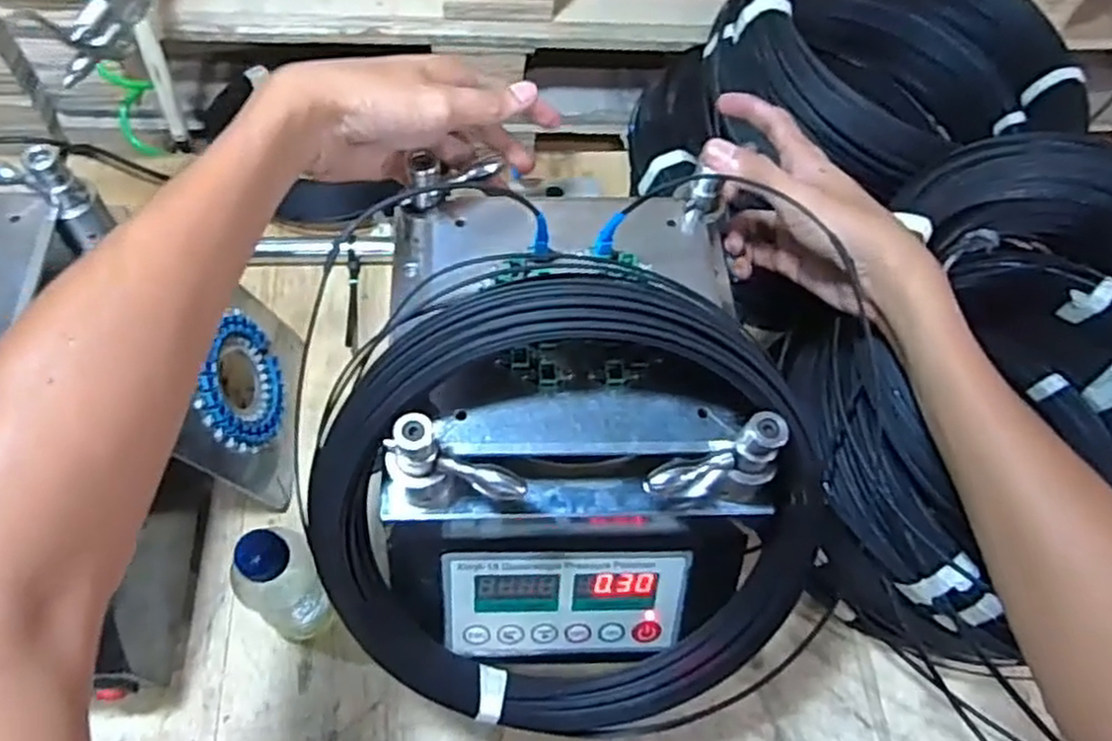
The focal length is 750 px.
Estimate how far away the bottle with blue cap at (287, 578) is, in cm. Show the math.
Opposite edges: (255, 528), (299, 643)
Real size ≈ 8.8 cm
Apparent size = sqrt((299 - 255)^2 + (643 - 528)^2) = 123 px
Depth = focal length * real size / apparent size = 750 * 8.8 / 123 = 53.7 cm
